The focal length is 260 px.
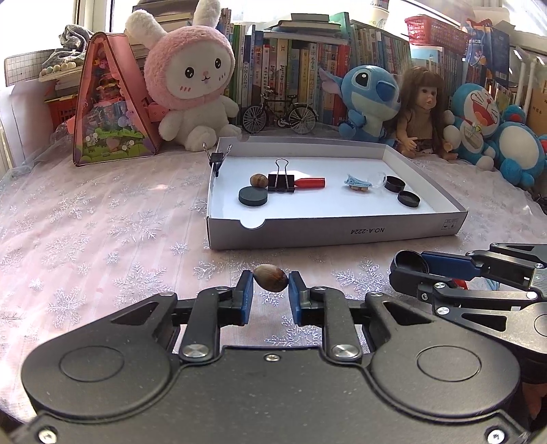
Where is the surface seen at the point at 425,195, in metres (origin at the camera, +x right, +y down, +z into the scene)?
(0.227, -0.030, 0.327)

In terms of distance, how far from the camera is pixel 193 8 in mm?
413

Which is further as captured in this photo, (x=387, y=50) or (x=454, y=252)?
(x=387, y=50)

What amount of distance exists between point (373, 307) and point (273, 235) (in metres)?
0.14

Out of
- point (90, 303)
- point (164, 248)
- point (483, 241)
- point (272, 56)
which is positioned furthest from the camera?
point (272, 56)

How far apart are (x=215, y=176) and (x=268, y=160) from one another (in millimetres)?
112

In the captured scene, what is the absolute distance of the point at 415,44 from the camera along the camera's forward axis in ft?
1.90

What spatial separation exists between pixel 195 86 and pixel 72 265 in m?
0.32

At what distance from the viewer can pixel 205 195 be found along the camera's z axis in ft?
0.98

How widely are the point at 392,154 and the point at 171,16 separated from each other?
1.808ft

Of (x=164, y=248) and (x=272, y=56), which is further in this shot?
(x=272, y=56)

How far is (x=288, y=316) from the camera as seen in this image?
17.2 cm

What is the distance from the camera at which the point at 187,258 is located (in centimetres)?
21.2

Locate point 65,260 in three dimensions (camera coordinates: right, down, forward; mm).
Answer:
(-201, 44, 185)

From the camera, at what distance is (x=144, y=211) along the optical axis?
0.26 m

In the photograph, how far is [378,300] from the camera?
0.09 metres

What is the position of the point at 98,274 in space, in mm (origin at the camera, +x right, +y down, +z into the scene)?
(-151, 52, 181)

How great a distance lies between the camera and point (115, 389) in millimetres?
39

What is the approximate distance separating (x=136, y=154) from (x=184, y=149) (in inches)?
3.56

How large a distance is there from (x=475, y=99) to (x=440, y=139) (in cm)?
17.8

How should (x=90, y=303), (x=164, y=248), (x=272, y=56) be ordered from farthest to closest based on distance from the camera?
(x=272, y=56), (x=164, y=248), (x=90, y=303)

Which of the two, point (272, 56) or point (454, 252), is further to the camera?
point (272, 56)

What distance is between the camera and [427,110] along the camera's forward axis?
495mm
